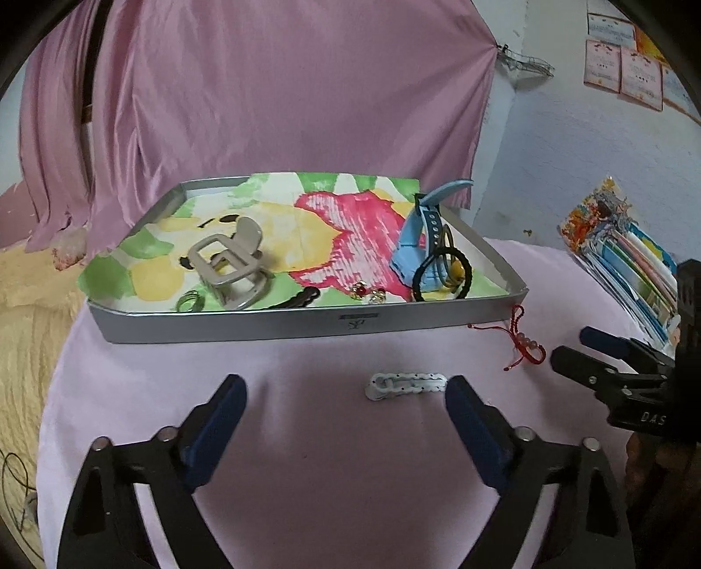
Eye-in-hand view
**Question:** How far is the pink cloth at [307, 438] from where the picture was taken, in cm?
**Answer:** Approximately 12.4 cm.

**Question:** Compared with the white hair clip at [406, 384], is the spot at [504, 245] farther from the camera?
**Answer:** Yes.

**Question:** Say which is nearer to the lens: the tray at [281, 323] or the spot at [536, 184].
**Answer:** It looks like the tray at [281, 323] is nearer.

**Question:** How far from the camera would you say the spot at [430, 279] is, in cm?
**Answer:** I'd say 21.2 cm.

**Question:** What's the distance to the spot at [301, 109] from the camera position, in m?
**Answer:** Approximately 0.724 m.

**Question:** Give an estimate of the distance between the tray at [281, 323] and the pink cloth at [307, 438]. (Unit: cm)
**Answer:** Roughly 6.6 cm.

